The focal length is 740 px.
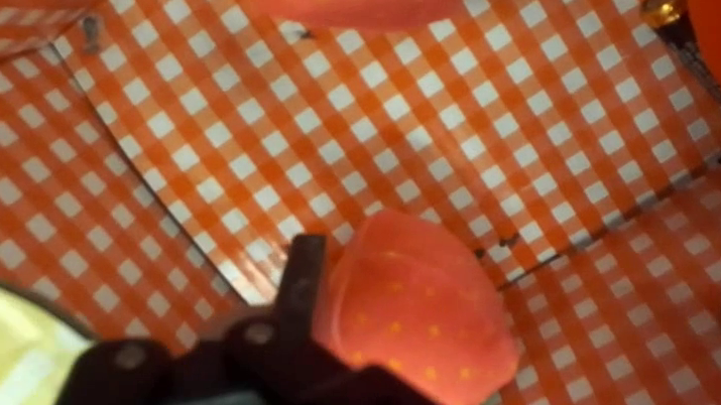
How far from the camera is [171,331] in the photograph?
23.3cm

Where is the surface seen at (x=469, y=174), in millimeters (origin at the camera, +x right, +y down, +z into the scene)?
(37, -10, 249)

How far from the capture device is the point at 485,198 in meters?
0.252

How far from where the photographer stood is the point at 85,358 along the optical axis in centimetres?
11.0

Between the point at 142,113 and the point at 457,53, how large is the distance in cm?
10.6

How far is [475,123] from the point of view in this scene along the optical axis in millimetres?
243

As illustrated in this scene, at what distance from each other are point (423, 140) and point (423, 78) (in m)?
0.021

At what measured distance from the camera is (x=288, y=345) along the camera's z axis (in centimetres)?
11.5

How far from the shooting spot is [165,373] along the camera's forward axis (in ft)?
0.361

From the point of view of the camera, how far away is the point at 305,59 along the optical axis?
0.240m

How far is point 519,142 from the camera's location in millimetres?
245

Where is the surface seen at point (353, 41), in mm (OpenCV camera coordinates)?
(-2, -52, 238)

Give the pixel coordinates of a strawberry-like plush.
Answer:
[424, 304]

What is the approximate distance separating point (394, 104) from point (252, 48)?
0.050m
